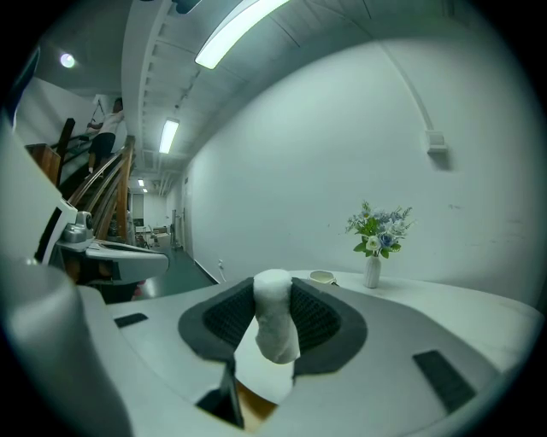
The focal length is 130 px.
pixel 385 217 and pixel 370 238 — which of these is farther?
pixel 385 217

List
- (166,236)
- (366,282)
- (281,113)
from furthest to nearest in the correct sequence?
(166,236), (281,113), (366,282)

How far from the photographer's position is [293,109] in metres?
0.728

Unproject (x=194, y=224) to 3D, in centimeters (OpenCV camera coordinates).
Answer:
(-141.3, 16.5, 210.9)

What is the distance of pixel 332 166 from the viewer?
59.7 cm

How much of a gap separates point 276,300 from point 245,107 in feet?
5.195

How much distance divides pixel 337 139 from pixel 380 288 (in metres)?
0.705

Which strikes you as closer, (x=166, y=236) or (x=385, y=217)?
(x=385, y=217)

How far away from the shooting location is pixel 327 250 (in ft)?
2.043

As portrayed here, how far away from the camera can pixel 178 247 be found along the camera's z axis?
9.833 feet

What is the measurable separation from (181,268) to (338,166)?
8.880 feet

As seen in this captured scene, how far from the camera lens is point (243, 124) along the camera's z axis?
110.9 cm

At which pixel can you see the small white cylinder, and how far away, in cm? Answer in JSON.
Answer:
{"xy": [274, 323], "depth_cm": 9.1}

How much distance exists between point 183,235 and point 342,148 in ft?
11.713

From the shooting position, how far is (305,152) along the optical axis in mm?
692

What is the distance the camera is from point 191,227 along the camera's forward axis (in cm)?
227.5

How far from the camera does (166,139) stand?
1.562 m

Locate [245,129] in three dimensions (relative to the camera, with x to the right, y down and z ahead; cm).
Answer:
(-25.9, -82.6, 107.9)
